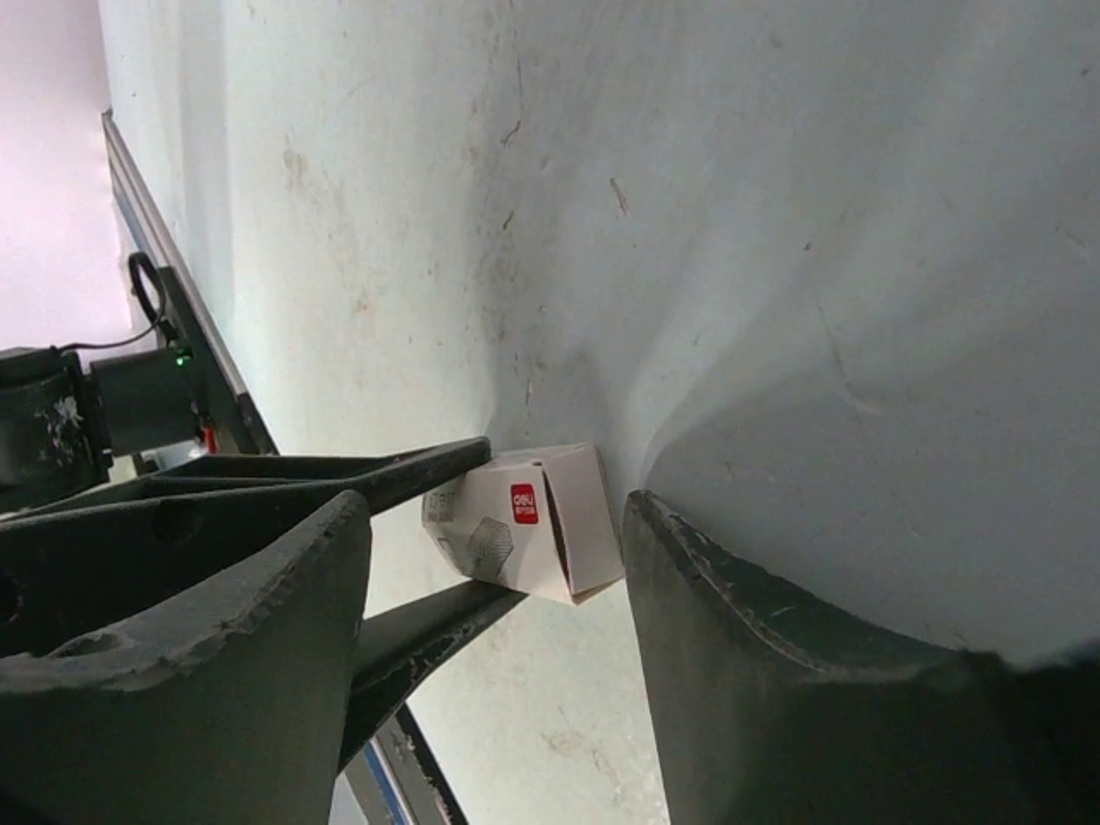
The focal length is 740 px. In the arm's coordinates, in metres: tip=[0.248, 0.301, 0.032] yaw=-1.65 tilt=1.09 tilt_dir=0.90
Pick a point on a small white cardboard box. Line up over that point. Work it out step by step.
Small white cardboard box: at (519, 519)
Spot straight below the gripper: (531, 491)
Error right in the picture ~ -0.004 m
Error up in the picture ~ -0.008 m
Picture right, in the arm's axes = (cos(yaw), sin(yaw)) = (cos(-1.65), sin(-1.65)) = (-0.079, -0.997)
Picture up, in the arm's axes = (-sin(yaw), cos(yaw)) = (0.997, -0.079)
Move = error right * picture right + error up * picture up = -0.004 * (-0.079, -0.997) + (-0.008) * (0.997, -0.079) = (-0.008, 0.005) m
Target = tip + move = (0.248, 0.301) + (-0.008, 0.005) = (0.240, 0.306) m
Distance to move = sqrt((-0.008)**2 + 0.005**2) = 0.009 m
Already lined up (within 0.02 m)? 0.009 < 0.02, so yes
